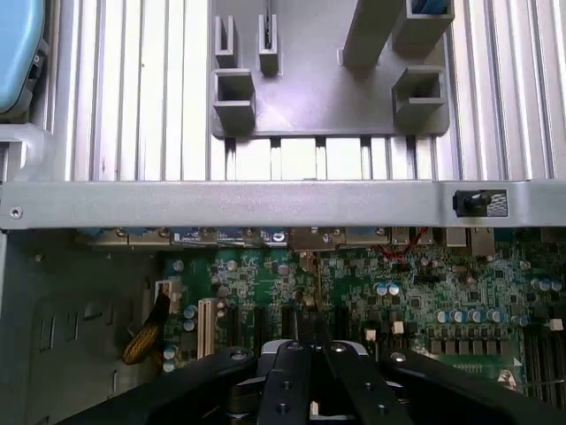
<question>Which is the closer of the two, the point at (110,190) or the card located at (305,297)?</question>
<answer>point at (110,190)</answer>
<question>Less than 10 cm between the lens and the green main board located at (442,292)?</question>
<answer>no</answer>
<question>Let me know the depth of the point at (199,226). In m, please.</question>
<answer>0.12</answer>
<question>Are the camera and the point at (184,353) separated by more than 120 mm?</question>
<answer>yes</answer>
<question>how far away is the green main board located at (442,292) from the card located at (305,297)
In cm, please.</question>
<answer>11</answer>
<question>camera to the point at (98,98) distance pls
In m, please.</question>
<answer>0.31</answer>
